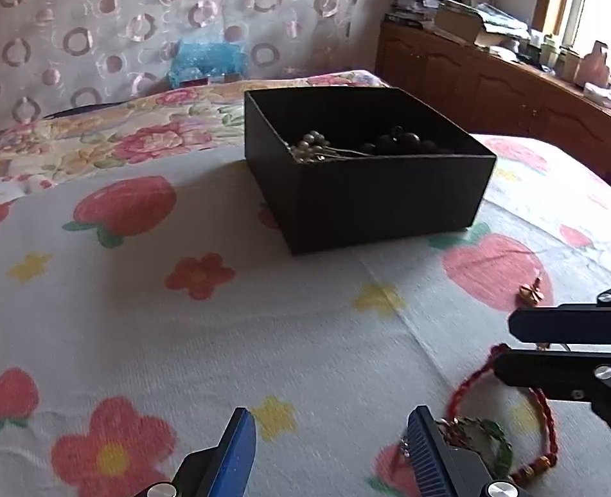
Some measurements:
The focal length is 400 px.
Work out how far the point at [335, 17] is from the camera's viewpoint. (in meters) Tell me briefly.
The point at [335, 17] has a depth from the camera of 1.894 m.

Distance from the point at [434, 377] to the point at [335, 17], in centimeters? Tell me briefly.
Between the point at [335, 17] and the point at [434, 377], the distance is 218.5 cm.

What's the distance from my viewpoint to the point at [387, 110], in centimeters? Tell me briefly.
The point at [387, 110] appears at a camera distance of 30.5 cm.

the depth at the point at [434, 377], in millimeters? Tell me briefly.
Relative to the camera, the point at [434, 377] sits at a depth of 160 mm.

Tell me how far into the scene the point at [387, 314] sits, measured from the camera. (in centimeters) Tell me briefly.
The point at [387, 314] lies at roughly 18.8 cm from the camera.

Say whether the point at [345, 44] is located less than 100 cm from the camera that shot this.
No.

